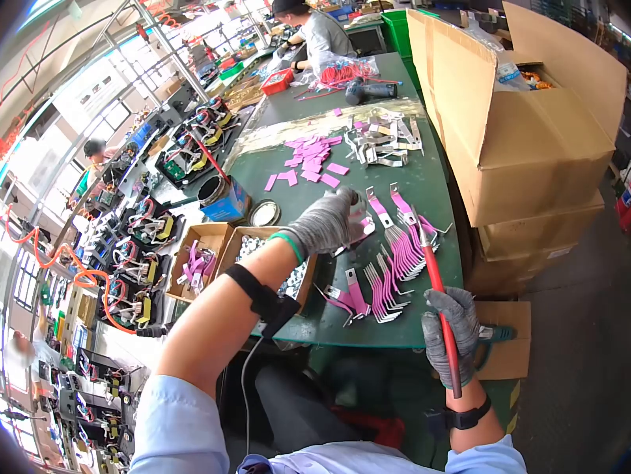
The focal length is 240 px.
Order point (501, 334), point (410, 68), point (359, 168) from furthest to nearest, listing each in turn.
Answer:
point (410, 68)
point (501, 334)
point (359, 168)

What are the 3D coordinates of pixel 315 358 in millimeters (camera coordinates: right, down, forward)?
(-3, 584, 1060)

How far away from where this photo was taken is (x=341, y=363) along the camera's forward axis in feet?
3.385

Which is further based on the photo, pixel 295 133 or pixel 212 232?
pixel 295 133

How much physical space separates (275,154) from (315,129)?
0.152m

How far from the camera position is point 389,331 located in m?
0.370

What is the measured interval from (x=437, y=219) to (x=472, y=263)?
0.858 feet

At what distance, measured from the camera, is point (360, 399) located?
0.907 metres

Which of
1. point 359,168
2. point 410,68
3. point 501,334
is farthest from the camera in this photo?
point 410,68

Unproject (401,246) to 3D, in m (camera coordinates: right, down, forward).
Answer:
(0.157, 0.016, 0.420)

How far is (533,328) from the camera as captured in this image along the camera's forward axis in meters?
0.798

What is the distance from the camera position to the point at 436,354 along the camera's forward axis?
267mm

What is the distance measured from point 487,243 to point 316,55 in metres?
1.346

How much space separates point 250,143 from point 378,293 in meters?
0.721

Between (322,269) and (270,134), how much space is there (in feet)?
1.926

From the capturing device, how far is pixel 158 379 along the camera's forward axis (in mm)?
180

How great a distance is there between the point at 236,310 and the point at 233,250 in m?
0.311

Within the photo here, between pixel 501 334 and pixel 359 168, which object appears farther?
pixel 501 334

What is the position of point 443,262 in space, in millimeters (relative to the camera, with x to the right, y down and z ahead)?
(226, 45, 385)

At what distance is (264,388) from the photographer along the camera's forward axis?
572 millimetres

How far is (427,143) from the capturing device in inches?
21.01

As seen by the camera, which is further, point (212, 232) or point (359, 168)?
point (212, 232)

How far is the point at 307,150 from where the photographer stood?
0.671 m
